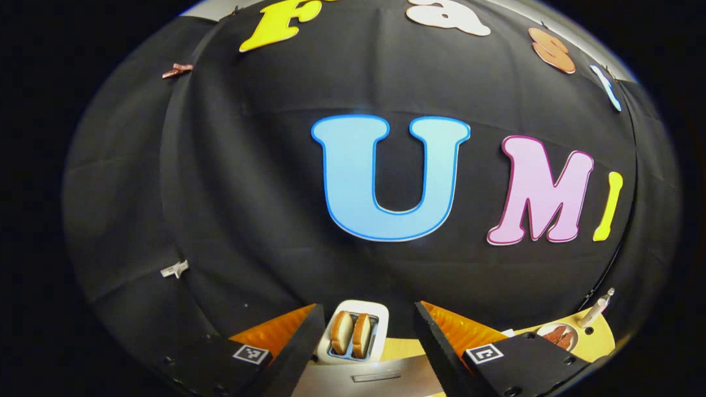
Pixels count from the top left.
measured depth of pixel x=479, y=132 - 36 centimeters
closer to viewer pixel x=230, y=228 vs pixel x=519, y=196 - pixel x=519, y=196
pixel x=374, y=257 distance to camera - 46 centimeters
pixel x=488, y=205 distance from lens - 38 centimeters
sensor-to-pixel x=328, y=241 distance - 47 centimeters
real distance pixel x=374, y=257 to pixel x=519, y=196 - 38 centimeters
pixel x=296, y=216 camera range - 47 centimeters
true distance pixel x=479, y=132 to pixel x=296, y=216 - 46 centimeters
